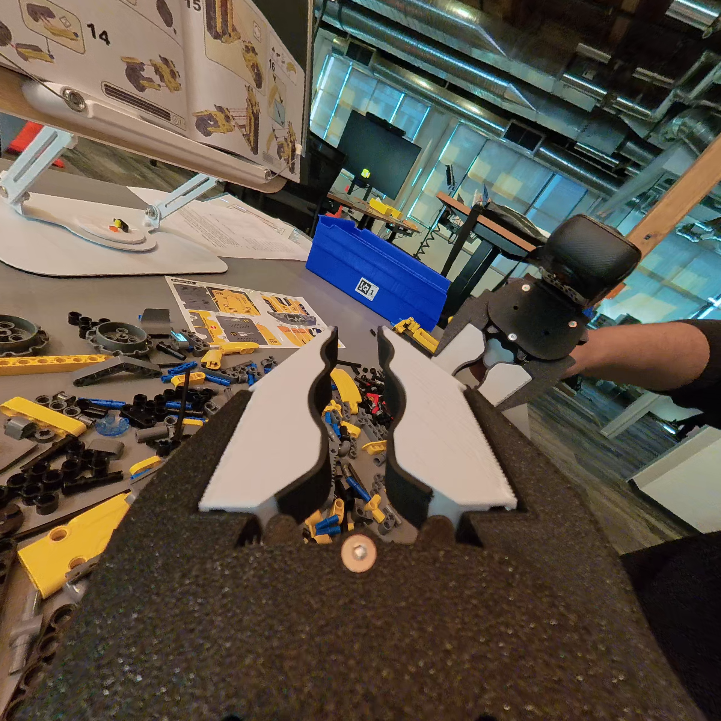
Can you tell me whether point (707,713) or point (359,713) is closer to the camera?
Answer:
Point (359,713)
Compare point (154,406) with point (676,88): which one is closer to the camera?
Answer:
Point (154,406)
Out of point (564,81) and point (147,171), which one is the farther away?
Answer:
Point (564,81)
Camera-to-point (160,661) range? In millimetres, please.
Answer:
41 millimetres
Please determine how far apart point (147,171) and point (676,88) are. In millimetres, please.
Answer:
4930 millimetres
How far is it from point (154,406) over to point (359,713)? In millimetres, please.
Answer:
216 millimetres
